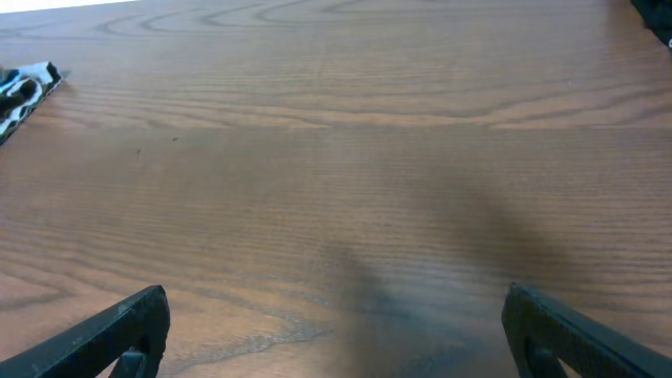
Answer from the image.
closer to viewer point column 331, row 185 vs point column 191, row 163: Point column 331, row 185
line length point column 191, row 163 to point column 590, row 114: 352 millimeters
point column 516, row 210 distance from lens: 237 millimeters
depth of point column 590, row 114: 282 millimeters
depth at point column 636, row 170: 242 millimeters
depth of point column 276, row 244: 250 millimeters
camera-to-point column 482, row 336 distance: 192 millimeters
